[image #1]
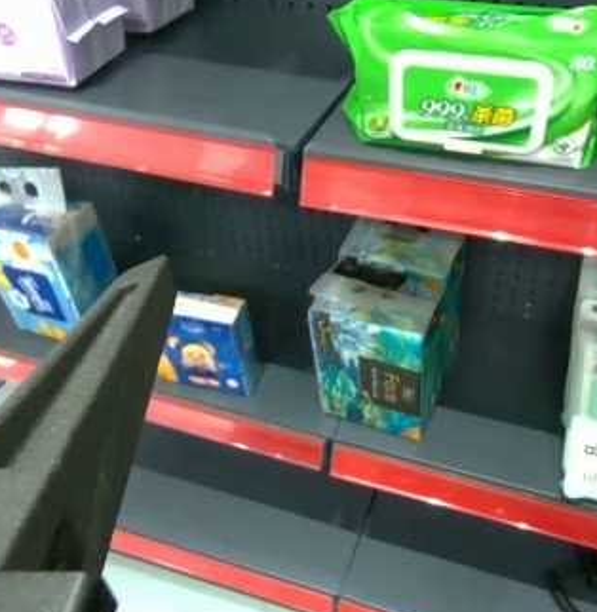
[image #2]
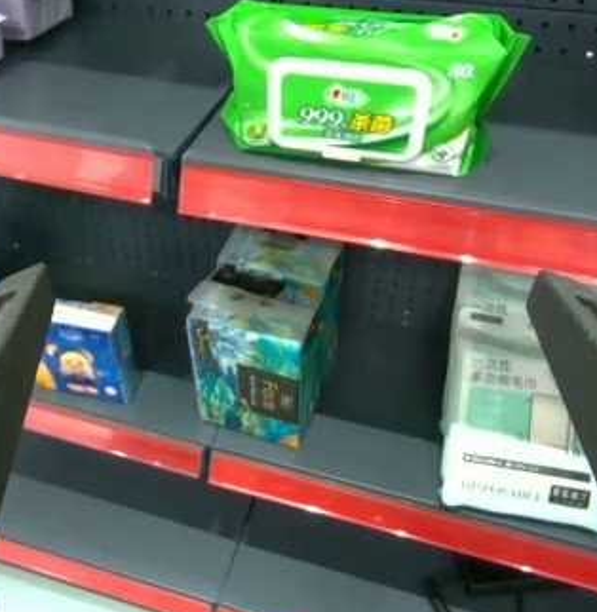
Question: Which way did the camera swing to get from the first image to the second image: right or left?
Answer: right

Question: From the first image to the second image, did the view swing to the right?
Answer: yes

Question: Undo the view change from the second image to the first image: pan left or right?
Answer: right

